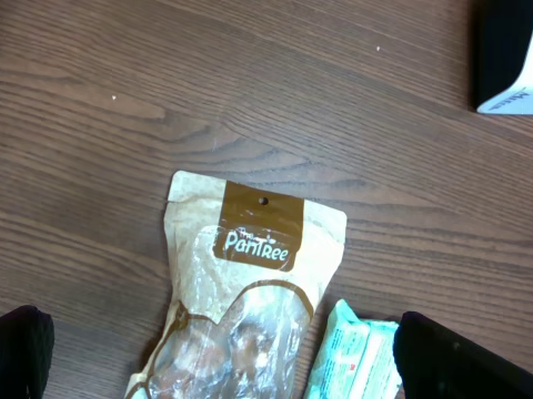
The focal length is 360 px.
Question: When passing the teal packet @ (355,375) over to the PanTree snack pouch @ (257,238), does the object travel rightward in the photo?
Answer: No.

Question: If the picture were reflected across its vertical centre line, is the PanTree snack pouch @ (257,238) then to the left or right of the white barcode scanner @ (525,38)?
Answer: Right.

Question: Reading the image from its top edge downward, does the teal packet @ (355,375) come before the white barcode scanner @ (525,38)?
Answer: No.

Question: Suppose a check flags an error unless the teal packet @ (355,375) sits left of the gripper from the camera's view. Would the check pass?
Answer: No.

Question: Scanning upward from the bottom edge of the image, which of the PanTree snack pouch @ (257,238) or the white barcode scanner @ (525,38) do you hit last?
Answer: The white barcode scanner.

